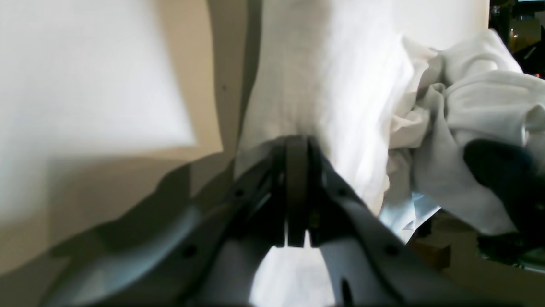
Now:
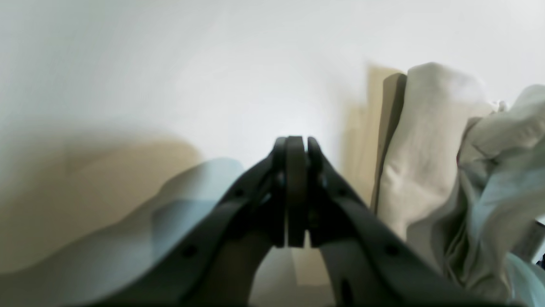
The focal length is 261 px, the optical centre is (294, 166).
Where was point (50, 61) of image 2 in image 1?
out of view
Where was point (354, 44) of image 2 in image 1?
out of view
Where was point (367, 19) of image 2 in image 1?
out of view
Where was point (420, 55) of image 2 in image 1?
out of view
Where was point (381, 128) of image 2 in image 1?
[235, 53]
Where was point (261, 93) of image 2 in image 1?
out of view
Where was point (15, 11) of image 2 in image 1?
out of view
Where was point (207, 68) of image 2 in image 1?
out of view
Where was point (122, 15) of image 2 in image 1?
out of view
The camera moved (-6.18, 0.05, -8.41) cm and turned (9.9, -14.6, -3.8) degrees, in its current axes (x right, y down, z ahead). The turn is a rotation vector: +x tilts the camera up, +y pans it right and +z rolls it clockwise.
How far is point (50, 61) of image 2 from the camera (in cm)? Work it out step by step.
Match in image 1: out of view, so can't triangulate
Depth ≈ 9.8 cm
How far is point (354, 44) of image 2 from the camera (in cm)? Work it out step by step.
Match in image 1: out of view, so can't triangulate
Depth ≈ 18.7 cm
